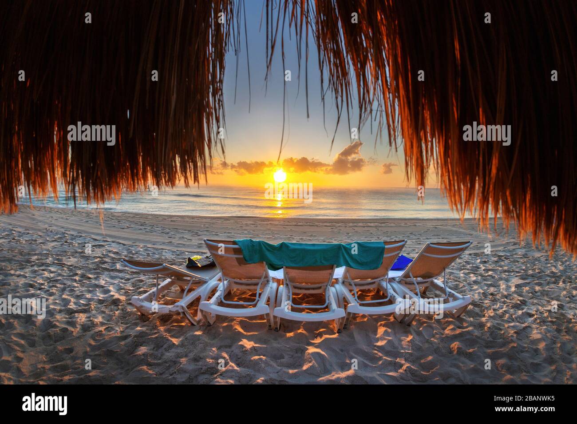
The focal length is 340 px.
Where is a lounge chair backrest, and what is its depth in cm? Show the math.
Position in the image: (435, 259)
Edges: (401, 277), (469, 241)
Apparent span = sqrt((469 - 401)^2 + (277 - 241)^2) = 77 px
Real span ≈ 79.4 cm
Depth = focal length * real span / apparent span = 340 * 79.4 / 77 = 350.6 cm
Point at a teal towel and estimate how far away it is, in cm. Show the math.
Position in the image: (313, 254)
Edges: (242, 251), (383, 255)
Apparent span = sqrt((383 - 242)^2 + (255 - 251)^2) = 141 px
Real span ≈ 137.9 cm
Depth = focal length * real span / apparent span = 340 * 137.9 / 141 = 332.5 cm
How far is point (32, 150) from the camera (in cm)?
120.7
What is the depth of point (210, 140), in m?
1.153
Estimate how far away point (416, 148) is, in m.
1.090
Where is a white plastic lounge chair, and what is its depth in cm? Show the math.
Position in the image: (172, 279)
Edges: (134, 296), (207, 294)
Apparent span = sqrt((207 - 134)^2 + (296 - 294)^2) = 73 px
Real span ≈ 74.5 cm
Depth = focal length * real span / apparent span = 340 * 74.5 / 73 = 347.0 cm
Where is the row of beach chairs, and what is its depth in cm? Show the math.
Position in the image: (304, 283)
Edges: (131, 300), (468, 297)
Apparent span = sqrt((468 - 131)^2 + (300 - 297)^2) = 337 px
Real span ≈ 346.0 cm
Depth = focal length * real span / apparent span = 340 * 346.0 / 337 = 349.1 cm
